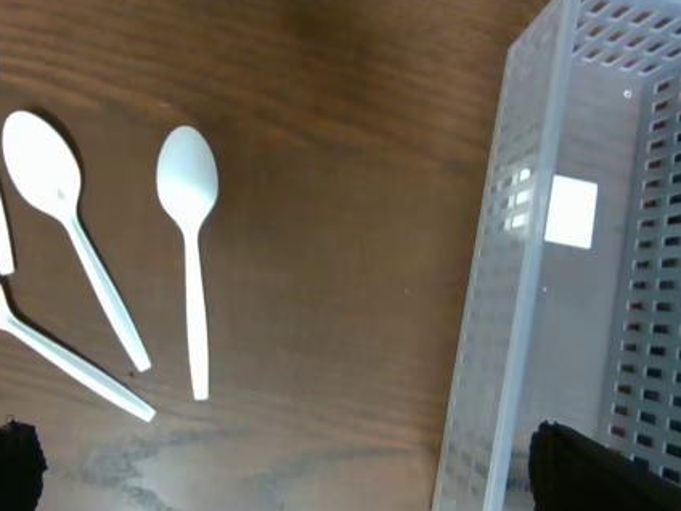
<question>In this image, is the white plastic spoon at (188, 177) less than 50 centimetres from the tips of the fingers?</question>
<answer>Yep</answer>
